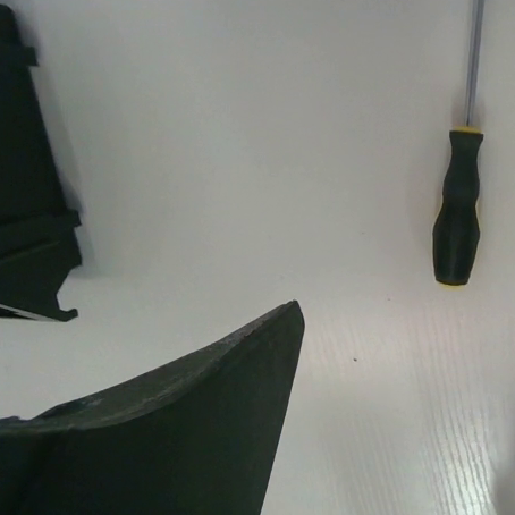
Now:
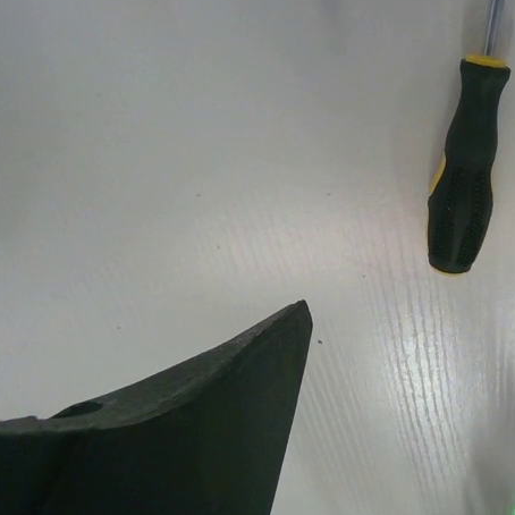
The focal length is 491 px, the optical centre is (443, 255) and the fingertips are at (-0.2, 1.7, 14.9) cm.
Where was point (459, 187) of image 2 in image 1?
[452, 215]
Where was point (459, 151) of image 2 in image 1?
[451, 191]
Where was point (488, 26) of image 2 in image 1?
[466, 106]
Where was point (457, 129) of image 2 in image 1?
[449, 177]
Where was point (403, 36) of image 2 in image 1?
[410, 120]
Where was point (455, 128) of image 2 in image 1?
[448, 177]
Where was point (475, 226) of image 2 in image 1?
[466, 244]
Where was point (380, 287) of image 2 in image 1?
[402, 309]
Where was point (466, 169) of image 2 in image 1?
[457, 202]
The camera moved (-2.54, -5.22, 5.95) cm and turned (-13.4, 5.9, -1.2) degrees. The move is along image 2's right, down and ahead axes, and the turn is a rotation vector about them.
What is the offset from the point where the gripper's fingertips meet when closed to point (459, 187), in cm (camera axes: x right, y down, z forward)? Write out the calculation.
In image 1: (452, 215)
Lens distortion: small
Corrected for the turn = (452, 215) rotated by (13.4, -5.9, 1.2) degrees = (402, 94)
Parallax in y = 94 − 187 = -93 px
Pixels from centre = 94 − 255 = -161 px
Depth = (focal length × move down − pixels from centre × move ahead) / parallax = (491 × (-5.22) − (-161) × 5.95) / (-93) = (-2563.02 − (-957.95)) / (-93) = -1605.07 / (-93) = 17.3 cm
Right of the camera = (x − centre x) × depth / focal length = (459 − 443) × 17.3 / 491 = 0.6 cm
Down from the camera = (y − centre y) × depth / focal length = (187 − 255) × 17.3 / 491 = -2.4 cm
Offset = (right, down, depth) − fingertips = (0.6, -2.4, 17.3) − (-0.2, 1.7, 14.9) = (0.8, -4.1, 2.4) cm
If I closed now, would that point be between the fingertips? no
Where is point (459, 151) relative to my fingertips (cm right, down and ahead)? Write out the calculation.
In image 1: (451, 191)
Lens distortion: small
Corrected for the turn = (451, 191) rotated by (13.4, -5.9, 1.2) degrees = (402, 67)
Parallax in y = 67 − 151 = -84 px
Pixels from centre = 67 − 255 = -188 px
Depth = (focal length × move down − pixels from centre × move ahead) / parallax = (491 × (-5.22) − (-188) × 5.95) / (-84) = (-2563.02 − (-1118.6)) / (-84) = -1444.42 / (-84) = 17.2 cm
Right of the camera = (x − centre x) × depth / focal length = (459 − 443) × 17.2 / 491 = 0.6 cm
Down from the camera = (y − centre y) × depth / focal length = (151 − 255) × 17.2 / 491 = -3.6 cm
Offset = (right, down, depth) − fingertips = (0.6, -3.6, 17.2) − (-0.2, 1.7, 14.9) = (0.8, -5.3, 2.3) cm
If I closed now, would that point be between the fingertips? no
